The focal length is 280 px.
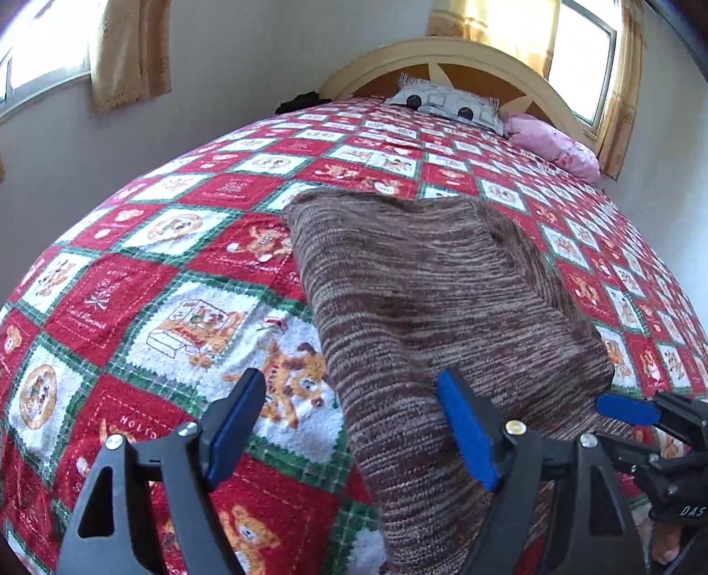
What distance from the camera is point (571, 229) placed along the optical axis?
37.9cm

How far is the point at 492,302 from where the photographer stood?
6.14 inches

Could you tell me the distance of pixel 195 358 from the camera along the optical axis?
13.1cm

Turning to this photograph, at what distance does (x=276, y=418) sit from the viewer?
12.0cm

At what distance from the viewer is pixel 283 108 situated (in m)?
1.333

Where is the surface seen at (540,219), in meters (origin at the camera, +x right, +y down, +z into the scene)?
(0.296, -0.111, 0.363)

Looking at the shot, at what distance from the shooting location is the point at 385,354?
10.5 centimetres

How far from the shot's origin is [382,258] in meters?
0.151

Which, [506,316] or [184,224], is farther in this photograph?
[184,224]

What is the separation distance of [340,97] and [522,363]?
6.146ft

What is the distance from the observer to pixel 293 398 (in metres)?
0.130

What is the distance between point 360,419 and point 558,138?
1638 millimetres

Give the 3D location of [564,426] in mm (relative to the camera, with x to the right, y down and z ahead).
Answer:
(121, 77, 111)

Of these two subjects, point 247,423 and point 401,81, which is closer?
point 247,423

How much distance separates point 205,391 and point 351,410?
3.08 inches

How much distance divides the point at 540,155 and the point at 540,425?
145.3 centimetres

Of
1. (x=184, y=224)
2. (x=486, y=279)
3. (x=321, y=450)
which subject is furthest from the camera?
(x=184, y=224)

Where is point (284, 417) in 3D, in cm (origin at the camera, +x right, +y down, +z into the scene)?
(-3.4, 6.2, 12.1)

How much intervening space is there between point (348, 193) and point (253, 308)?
4.59 inches

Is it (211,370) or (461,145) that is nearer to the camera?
(211,370)

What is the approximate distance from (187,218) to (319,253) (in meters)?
0.178

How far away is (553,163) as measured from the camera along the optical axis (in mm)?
1032

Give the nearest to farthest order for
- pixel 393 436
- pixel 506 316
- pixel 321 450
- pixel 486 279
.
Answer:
pixel 393 436
pixel 321 450
pixel 506 316
pixel 486 279
